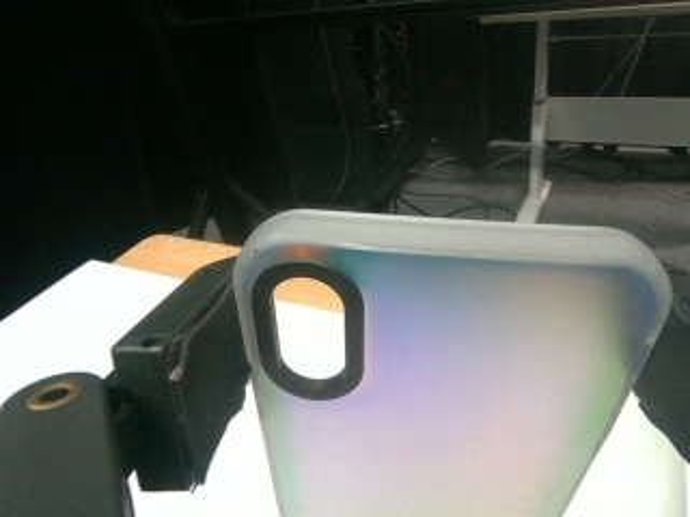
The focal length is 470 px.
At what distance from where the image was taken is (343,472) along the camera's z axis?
9.4cm

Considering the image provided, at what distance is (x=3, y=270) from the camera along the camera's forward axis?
1.153m

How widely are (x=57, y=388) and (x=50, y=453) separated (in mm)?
13

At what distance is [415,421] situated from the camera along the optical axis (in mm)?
84

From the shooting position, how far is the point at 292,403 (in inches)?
3.35

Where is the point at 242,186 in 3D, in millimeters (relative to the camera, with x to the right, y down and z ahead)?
(-353, -253, 1678)

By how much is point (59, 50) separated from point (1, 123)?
0.239 metres

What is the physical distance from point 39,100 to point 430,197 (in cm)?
130.6

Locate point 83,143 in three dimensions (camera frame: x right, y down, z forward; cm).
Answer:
(-68.8, -30.6, 129.9)

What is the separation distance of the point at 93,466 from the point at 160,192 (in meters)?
1.622

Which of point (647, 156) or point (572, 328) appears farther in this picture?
point (647, 156)

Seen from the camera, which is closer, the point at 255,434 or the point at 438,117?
the point at 255,434

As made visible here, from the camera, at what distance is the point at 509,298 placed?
0.225 ft

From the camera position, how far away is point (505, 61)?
1742mm

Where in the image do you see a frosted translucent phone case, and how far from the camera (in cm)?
[471, 378], 7.7 cm

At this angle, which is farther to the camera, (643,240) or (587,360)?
(643,240)

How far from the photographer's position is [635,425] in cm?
29.1

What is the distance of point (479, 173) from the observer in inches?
77.95
